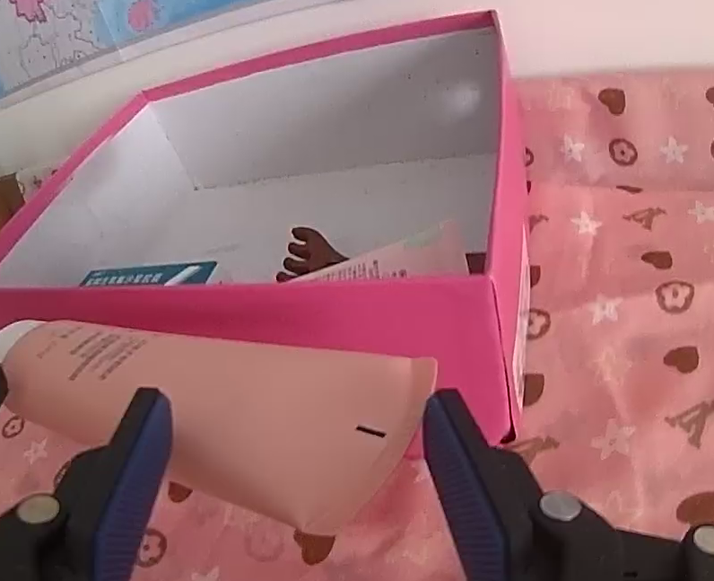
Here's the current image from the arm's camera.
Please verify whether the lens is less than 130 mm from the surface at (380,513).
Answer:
no
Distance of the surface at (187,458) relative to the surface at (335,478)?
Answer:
Best guess: 39 mm.
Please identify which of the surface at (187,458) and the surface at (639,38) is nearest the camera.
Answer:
The surface at (187,458), I think.
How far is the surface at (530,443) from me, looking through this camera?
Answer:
Looks like 222 mm.
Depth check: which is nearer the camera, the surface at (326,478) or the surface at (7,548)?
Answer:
Looks like the surface at (7,548).
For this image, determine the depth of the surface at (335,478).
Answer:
About 115 mm from the camera.
